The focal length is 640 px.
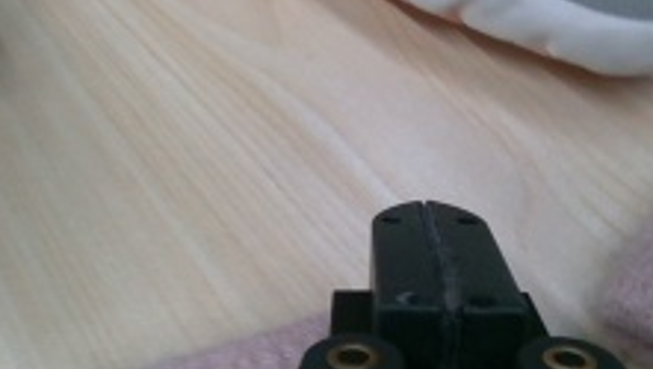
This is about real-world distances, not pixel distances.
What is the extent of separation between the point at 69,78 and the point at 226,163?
2.26 inches

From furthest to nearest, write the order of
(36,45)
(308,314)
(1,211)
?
(36,45)
(1,211)
(308,314)

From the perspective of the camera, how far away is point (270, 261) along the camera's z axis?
0.144 meters

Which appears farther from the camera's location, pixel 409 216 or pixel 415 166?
pixel 415 166

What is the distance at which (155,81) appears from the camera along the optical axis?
177 mm

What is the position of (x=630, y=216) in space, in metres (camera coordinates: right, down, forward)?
(0.067, 0.007, 0.139)

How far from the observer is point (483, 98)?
16.0cm

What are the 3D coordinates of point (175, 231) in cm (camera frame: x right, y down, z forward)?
(-3.5, 1.1, 15.1)

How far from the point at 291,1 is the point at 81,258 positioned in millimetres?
91

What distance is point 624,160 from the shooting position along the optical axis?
146 mm

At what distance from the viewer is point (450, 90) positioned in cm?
16.3

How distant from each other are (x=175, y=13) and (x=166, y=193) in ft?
0.204

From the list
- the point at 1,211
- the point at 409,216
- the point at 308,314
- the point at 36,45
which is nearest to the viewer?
the point at 409,216

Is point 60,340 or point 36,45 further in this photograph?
point 36,45

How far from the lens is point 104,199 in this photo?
0.159 metres

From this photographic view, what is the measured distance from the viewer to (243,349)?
10.9 cm

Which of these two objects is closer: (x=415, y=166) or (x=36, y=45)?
(x=415, y=166)

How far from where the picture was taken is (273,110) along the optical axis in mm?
167

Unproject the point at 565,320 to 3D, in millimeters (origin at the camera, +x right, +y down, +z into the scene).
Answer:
(49, 28, 128)

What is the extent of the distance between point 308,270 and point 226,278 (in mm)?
18

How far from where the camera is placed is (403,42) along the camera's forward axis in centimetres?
17.3

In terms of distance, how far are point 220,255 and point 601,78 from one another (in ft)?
0.339

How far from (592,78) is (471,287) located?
0.102 metres
